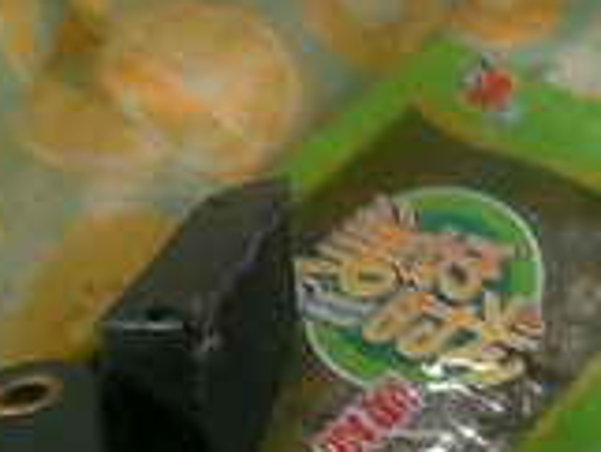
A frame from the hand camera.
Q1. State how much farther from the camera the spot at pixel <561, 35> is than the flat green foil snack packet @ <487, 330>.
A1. 0.054 m

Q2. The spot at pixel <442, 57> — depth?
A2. 0.201 m

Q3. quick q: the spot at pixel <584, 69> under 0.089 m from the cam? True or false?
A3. false

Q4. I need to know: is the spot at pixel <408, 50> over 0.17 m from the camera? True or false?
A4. true

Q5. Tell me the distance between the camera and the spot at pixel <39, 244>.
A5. 0.174 m

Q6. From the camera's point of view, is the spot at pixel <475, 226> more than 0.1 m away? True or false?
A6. true

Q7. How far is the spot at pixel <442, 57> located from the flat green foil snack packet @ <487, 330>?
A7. 0.076 m

